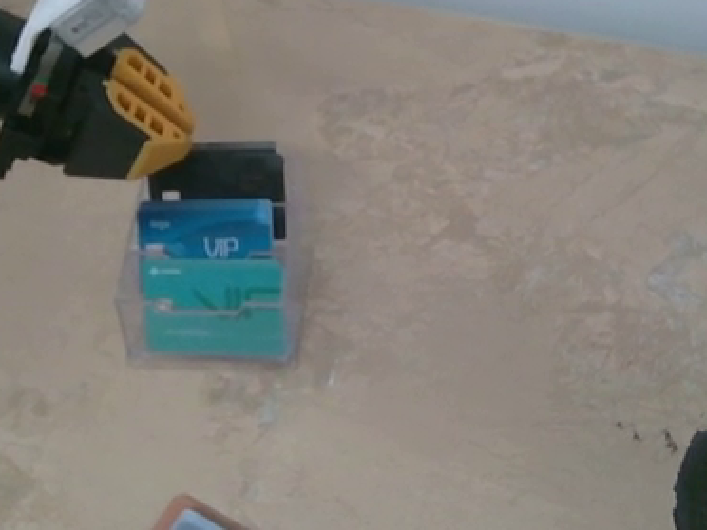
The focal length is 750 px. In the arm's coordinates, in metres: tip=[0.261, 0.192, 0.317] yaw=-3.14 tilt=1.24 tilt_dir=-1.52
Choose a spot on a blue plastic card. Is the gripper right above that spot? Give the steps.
Blue plastic card: pixel (208, 242)
Spot straight below the gripper: below the image
Gap right in the image: about -0.101 m
Gap up in the image: about 0.261 m
Image right, in the arm's axes = (cos(yaw), sin(yaw)) = (cos(-3.14), sin(-3.14)) = (-1.000, -0.002)
Image up, in the arm's axes = (-sin(yaw), cos(yaw)) = (0.002, -1.000)
Move = gap right * image right + gap up * image up = -0.101 * (-1.000, -0.002) + 0.261 * (0.002, -1.000) = (0.102, -0.261) m
Goal = tip + move = (0.261, 0.192) + (0.102, -0.261) = (0.363, -0.069) m
Length of the move = sqrt(0.102^2 + (-0.261)^2) = 0.280 m
Lined up (within 0.02 m)? 0.280 >= 0.02, so no
